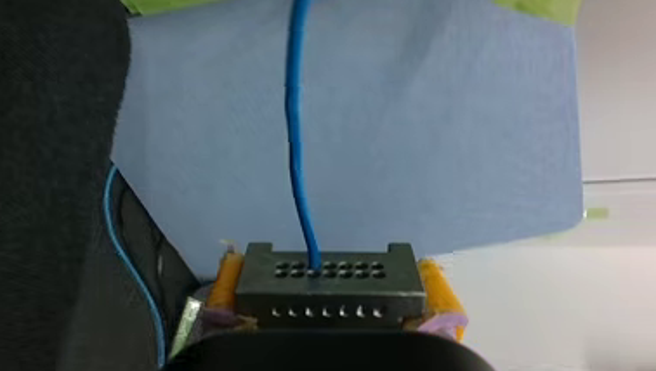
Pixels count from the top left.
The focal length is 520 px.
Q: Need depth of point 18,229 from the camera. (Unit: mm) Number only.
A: 430
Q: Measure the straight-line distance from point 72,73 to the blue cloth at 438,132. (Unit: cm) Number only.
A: 45.1
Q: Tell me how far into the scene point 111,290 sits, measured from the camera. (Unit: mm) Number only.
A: 774
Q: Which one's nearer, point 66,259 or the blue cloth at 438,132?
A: point 66,259
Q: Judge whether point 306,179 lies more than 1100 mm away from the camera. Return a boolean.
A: false
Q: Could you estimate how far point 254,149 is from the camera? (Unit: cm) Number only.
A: 75.4
